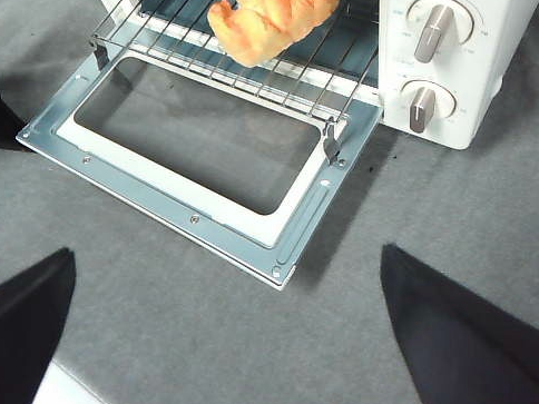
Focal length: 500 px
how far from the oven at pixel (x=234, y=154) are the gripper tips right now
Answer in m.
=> 0.339 m
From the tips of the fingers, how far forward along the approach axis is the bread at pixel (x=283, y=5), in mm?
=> 295 mm
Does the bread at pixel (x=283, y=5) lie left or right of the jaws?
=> Right
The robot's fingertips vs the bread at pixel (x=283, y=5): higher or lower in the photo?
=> Lower
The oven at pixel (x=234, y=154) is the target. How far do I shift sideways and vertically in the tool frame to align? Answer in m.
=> 0.006 m to the right, 0.105 m down
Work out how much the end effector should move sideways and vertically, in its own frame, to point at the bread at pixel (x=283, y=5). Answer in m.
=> 0.043 m to the right, 0.031 m up
